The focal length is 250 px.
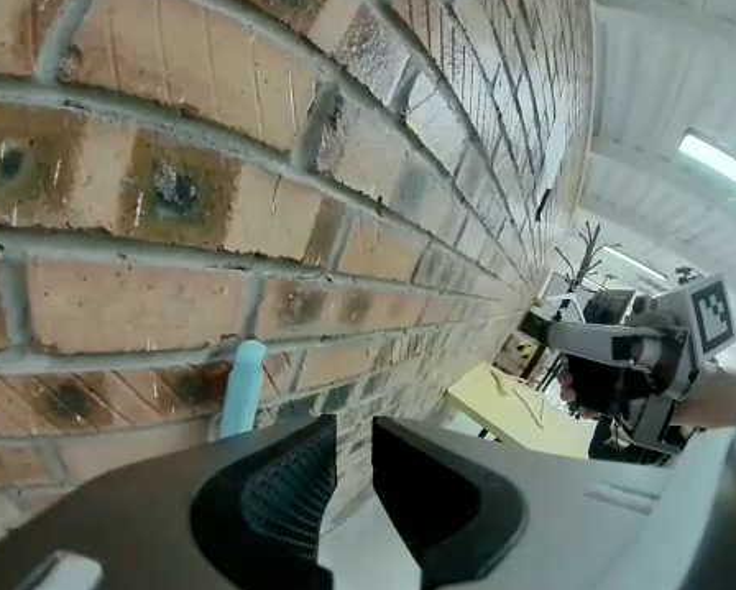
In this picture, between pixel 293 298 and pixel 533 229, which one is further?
pixel 533 229

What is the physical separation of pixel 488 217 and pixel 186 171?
0.397 metres

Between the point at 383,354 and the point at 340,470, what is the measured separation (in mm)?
339

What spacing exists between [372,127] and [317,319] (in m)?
0.145

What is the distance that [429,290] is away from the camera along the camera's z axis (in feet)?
1.057

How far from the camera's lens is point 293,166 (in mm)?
122

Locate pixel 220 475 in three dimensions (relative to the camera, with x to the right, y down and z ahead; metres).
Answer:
(-0.035, 0.044, 0.046)

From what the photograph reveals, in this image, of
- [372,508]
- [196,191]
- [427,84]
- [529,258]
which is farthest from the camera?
[372,508]

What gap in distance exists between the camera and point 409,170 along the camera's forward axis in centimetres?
19.0

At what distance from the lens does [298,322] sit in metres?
0.180

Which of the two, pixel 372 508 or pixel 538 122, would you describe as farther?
pixel 372 508

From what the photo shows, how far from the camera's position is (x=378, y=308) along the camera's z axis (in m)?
0.252

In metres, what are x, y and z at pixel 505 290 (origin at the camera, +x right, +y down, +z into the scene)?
(0.453, -0.017, 0.770)

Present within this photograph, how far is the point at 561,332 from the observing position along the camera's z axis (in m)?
0.188

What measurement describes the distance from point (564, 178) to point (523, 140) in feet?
2.822

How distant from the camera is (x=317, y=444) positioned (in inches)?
3.21

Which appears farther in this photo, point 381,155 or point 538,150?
point 538,150

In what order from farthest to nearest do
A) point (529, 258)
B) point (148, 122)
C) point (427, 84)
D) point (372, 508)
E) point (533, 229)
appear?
point (372, 508) → point (529, 258) → point (533, 229) → point (427, 84) → point (148, 122)

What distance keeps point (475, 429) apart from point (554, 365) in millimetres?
1342

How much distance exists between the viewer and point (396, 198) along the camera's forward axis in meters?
0.195

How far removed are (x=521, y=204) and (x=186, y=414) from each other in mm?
650

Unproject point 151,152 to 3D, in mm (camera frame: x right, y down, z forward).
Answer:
(-87, -60, 72)

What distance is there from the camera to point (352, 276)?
200 millimetres
